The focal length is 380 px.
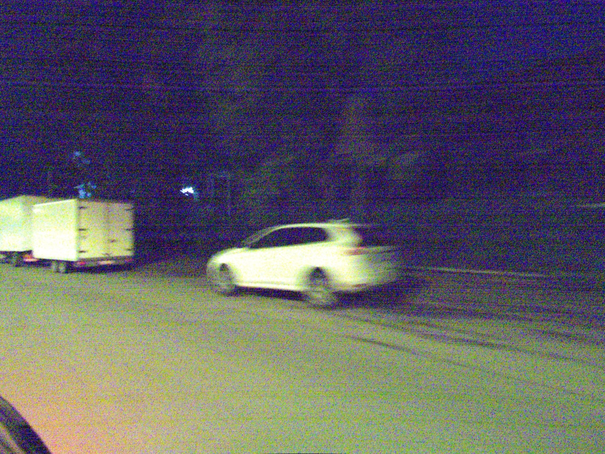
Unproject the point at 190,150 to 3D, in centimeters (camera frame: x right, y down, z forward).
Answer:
(-633, -419, 2139)

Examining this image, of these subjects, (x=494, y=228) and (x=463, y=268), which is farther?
(x=463, y=268)

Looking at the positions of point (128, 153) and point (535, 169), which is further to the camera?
point (128, 153)

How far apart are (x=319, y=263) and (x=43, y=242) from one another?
1370 centimetres

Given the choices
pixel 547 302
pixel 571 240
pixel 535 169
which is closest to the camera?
pixel 547 302

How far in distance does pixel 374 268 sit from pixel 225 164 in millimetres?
16948

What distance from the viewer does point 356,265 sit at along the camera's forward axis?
680 cm

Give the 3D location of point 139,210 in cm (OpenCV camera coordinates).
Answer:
(-828, -83, 1930)

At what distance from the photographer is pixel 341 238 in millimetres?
7079

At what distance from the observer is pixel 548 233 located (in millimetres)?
8453

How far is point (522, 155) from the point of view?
1500 centimetres

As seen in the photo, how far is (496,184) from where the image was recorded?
15.6 m

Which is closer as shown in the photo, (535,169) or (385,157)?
(385,157)

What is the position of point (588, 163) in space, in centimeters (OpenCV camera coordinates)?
(1017, -219, 1327)

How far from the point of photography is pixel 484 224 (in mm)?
9322

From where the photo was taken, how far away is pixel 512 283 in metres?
8.71

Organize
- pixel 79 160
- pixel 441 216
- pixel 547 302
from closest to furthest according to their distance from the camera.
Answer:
pixel 547 302, pixel 441 216, pixel 79 160

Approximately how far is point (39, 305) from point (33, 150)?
2093 centimetres

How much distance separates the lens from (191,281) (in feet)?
38.8

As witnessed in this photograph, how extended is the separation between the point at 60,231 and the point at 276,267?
1099 centimetres

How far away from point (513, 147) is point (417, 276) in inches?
334

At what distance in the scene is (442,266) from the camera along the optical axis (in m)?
10.7

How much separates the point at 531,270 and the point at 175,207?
1715cm
